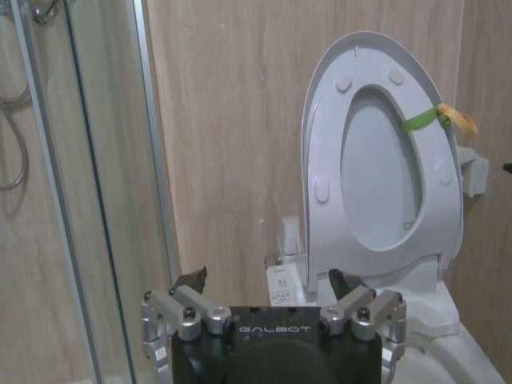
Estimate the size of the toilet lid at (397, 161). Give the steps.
Physical size ≈ 37.2 cm
Opposite edges: (302, 161), (457, 161)
Size in the image = 457 - 302 = 155 px
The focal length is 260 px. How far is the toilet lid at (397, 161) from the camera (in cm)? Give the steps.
Depth = focal length · physical size / size in the image = 260 · 37.2 / 155 = 62.4 cm
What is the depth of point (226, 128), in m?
0.916
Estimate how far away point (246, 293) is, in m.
1.026
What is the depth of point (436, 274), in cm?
67.5
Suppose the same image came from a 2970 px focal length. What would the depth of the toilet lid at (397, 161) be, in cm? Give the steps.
Depth = focal length · physical size / size in the image = 2970 · 37.2 / 155 = 712.8 cm
